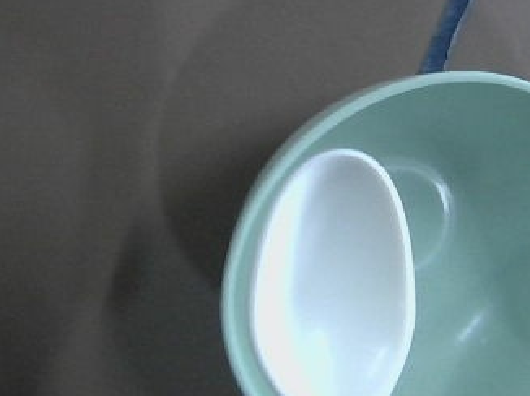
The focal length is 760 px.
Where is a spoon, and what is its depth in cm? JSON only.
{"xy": [334, 284], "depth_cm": 16.0}
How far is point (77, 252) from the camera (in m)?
0.238
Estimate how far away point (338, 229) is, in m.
0.163
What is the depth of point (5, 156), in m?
0.226
